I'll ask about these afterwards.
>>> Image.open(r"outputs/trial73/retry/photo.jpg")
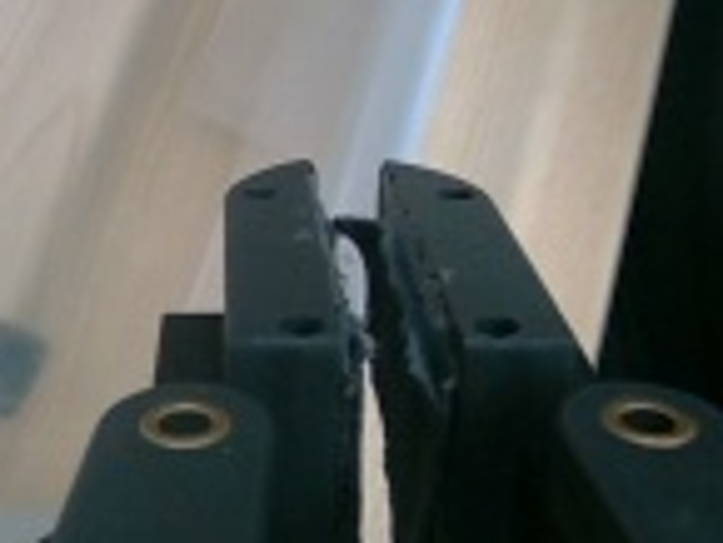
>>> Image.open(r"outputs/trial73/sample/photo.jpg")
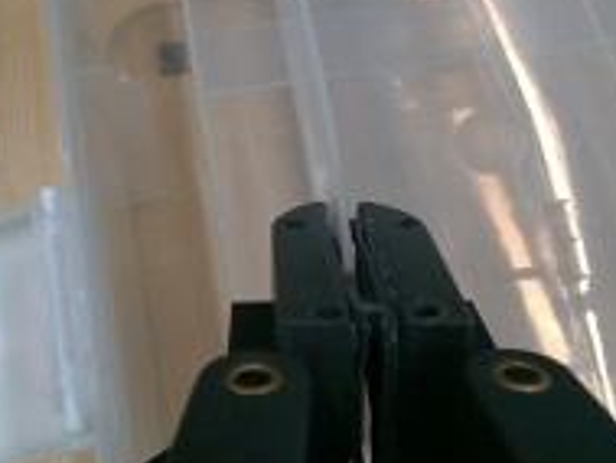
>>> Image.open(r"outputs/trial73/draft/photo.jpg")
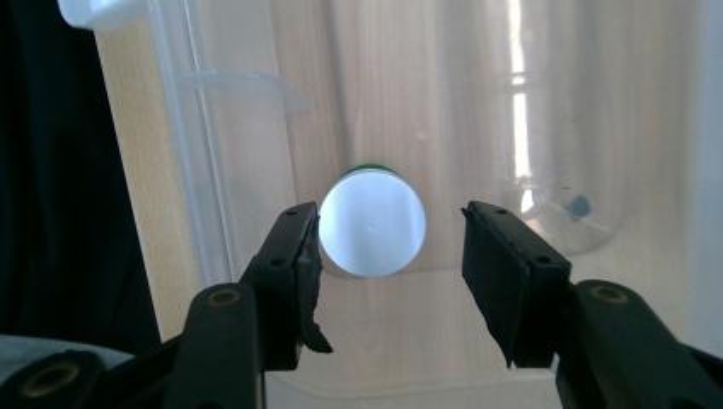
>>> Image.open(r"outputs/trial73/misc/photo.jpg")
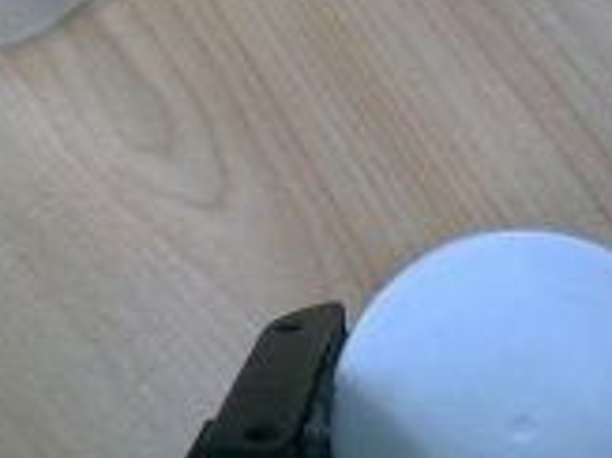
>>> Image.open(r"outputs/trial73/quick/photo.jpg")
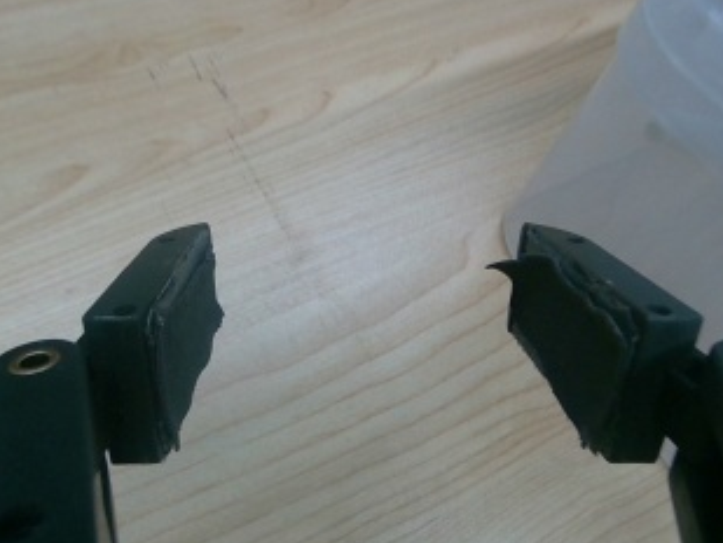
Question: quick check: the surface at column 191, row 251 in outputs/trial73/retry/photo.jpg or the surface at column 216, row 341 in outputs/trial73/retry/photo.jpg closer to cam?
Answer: surface at column 216, row 341 in outputs/trial73/retry/photo.jpg

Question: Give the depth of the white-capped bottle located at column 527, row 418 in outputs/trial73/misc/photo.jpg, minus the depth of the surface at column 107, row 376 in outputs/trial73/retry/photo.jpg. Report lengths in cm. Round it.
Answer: -13

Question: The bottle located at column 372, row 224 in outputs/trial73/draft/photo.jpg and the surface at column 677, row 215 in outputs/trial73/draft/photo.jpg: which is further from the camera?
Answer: surface at column 677, row 215 in outputs/trial73/draft/photo.jpg

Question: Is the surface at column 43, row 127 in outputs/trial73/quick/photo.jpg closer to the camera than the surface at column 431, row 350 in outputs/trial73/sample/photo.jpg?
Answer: Nope

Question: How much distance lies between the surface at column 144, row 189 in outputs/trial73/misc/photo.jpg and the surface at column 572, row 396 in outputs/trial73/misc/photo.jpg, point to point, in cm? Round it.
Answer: 10

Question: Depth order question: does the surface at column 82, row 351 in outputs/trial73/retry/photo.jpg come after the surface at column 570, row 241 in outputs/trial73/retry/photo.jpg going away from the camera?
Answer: Nope

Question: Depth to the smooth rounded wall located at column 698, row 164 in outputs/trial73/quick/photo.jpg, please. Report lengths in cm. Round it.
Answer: 13

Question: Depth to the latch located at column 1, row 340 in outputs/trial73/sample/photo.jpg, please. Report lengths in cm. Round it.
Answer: 20

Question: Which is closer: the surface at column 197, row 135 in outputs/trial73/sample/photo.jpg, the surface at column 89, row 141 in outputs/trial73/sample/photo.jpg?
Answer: surface at column 89, row 141 in outputs/trial73/sample/photo.jpg

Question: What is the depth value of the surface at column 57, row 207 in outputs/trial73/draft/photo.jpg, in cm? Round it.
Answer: 20

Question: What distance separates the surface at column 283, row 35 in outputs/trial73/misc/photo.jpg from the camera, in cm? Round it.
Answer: 15

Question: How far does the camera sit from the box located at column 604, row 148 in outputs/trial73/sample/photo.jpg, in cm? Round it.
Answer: 26

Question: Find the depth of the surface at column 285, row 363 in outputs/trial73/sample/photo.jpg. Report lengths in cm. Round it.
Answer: 7

